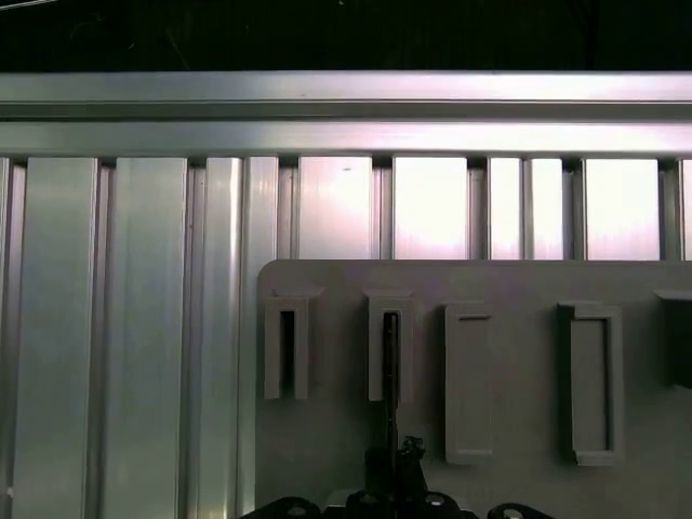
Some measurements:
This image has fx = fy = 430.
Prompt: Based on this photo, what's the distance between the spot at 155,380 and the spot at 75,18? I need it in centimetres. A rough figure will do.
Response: About 118 cm.

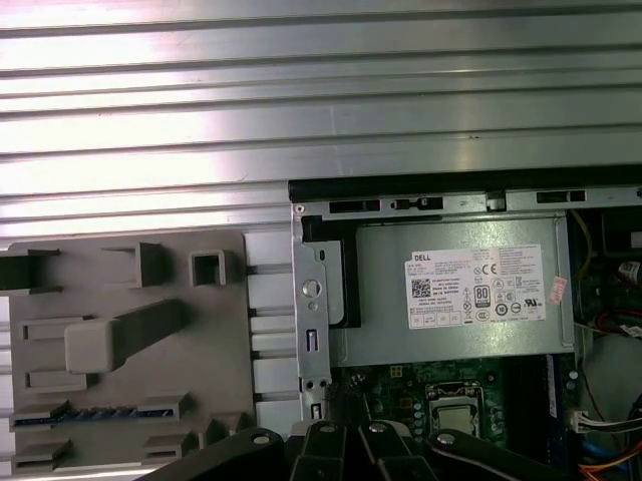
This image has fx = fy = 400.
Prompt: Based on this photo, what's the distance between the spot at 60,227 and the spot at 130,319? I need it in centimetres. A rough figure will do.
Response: About 17 cm.

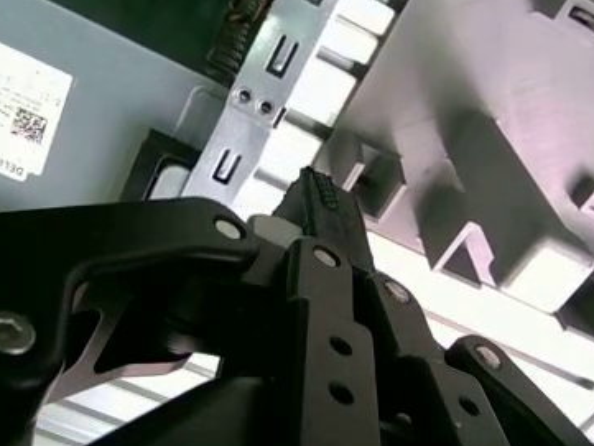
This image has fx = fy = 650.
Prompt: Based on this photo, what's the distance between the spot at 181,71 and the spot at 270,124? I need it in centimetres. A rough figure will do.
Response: About 3 cm.

